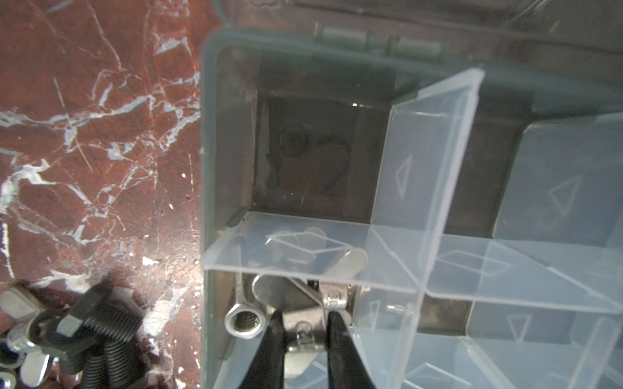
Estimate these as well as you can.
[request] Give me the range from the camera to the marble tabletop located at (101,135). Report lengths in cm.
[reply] 11.4cm
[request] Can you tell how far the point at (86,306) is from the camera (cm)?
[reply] 11.7cm
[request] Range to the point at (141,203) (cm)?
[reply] 12.2cm
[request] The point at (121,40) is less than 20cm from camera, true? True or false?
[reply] true
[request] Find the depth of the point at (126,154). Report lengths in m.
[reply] 0.116m
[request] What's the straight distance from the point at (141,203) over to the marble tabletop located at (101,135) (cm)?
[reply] 3.8cm
